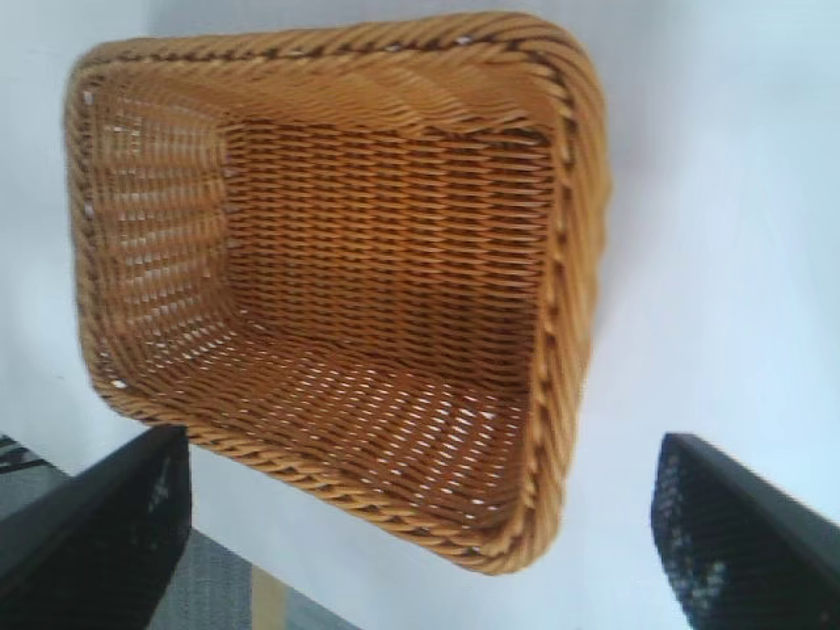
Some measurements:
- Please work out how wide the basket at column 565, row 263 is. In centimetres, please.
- 18.7 centimetres
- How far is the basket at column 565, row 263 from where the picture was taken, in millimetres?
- 198 millimetres
